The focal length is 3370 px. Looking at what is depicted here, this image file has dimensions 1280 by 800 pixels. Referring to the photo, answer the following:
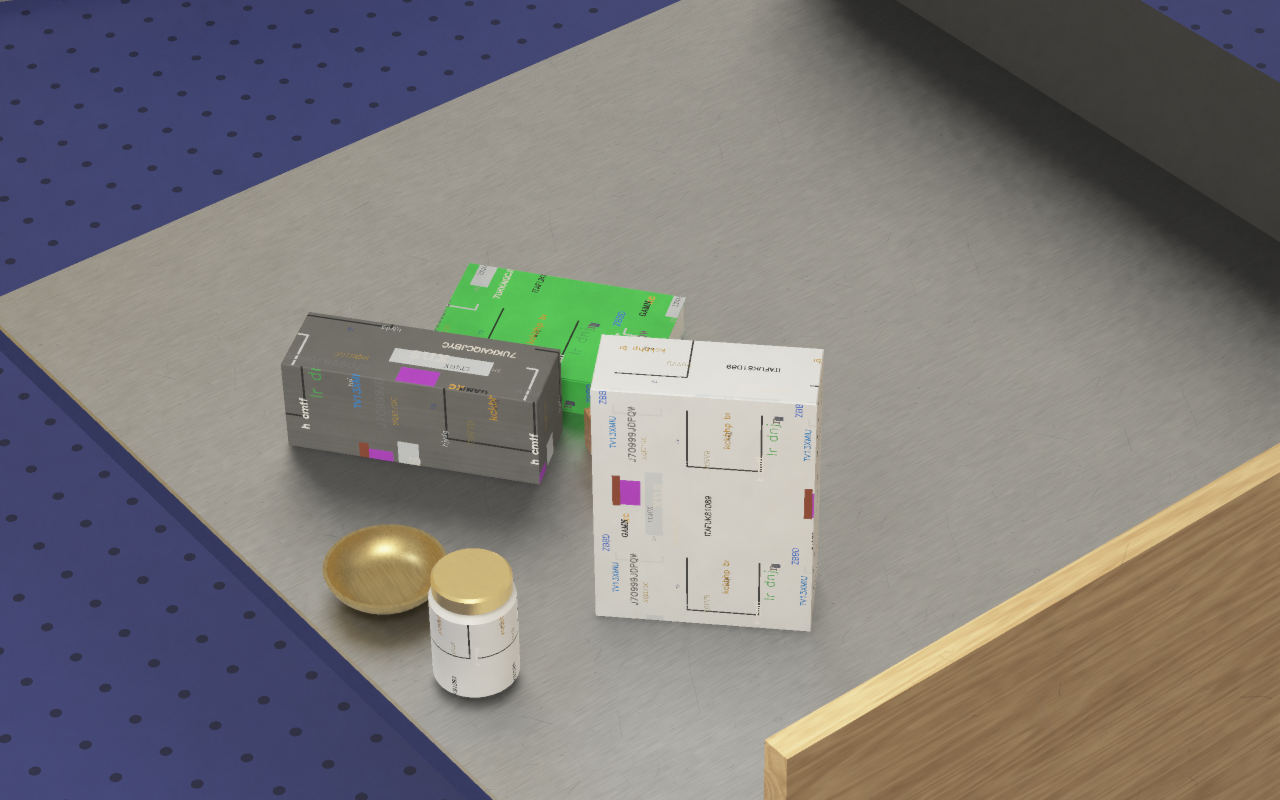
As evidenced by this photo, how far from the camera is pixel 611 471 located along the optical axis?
2370 mm

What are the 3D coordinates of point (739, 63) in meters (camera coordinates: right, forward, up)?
(0.089, 3.023, 0.301)

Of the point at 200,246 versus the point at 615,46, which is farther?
the point at 615,46

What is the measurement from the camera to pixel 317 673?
3.35 m

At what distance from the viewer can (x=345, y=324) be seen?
2600mm

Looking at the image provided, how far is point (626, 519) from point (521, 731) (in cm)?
16.8

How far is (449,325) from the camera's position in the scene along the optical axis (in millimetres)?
2677

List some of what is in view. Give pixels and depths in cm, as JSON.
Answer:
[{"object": "jar", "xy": [474, 623], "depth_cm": 234.3}]

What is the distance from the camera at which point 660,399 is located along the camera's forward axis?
91.49 inches

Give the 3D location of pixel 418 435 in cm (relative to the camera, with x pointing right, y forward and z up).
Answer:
(-16.9, 257.3, -2.7)

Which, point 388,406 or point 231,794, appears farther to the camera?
point 231,794

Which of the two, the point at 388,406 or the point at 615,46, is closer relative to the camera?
the point at 388,406

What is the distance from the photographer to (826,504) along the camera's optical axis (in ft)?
8.38

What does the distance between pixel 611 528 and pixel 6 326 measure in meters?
0.61

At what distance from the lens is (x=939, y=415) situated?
8.644ft

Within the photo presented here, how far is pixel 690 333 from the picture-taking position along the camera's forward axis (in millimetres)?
2719

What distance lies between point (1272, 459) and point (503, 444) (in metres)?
0.66

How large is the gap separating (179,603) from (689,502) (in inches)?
46.05
